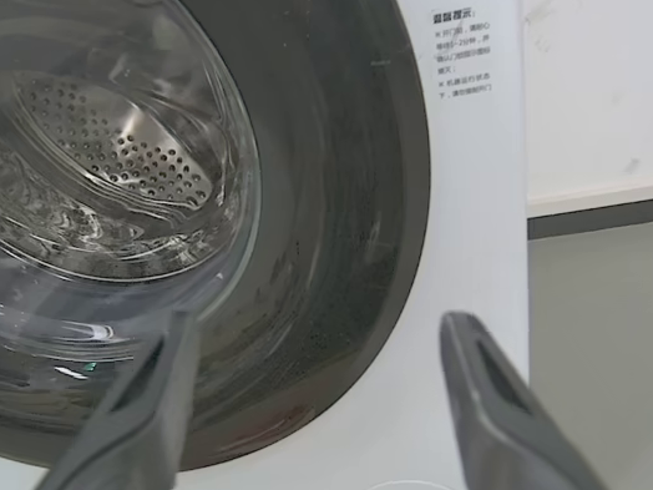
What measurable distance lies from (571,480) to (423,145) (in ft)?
0.851

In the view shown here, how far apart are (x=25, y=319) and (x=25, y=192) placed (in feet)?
0.319

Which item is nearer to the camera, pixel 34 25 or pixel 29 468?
pixel 34 25

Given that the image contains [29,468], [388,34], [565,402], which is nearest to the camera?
[388,34]

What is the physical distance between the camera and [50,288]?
47.2 cm

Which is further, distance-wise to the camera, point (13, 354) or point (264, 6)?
point (13, 354)

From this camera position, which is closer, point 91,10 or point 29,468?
point 91,10

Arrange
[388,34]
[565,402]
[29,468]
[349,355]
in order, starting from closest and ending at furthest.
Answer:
1. [388,34]
2. [349,355]
3. [29,468]
4. [565,402]

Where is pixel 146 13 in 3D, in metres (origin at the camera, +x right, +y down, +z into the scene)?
(-0.107, -0.137, 0.371)

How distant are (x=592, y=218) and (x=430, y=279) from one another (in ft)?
2.466

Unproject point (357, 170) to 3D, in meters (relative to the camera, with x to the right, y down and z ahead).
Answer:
(0.016, -0.040, 0.337)

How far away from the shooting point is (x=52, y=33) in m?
0.390

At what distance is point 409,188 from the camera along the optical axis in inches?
13.08

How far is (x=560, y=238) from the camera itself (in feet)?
3.522

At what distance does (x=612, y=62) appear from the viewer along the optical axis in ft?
3.039

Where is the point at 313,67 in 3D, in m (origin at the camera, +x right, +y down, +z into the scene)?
(-0.007, -0.088, 0.314)

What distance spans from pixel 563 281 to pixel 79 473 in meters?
0.977

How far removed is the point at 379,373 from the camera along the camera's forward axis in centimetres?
46.8

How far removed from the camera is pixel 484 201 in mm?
388

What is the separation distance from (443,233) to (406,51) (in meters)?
0.137

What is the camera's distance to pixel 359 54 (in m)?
0.301

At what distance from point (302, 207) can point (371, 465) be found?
0.274 meters

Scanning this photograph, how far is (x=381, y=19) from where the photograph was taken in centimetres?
29.3
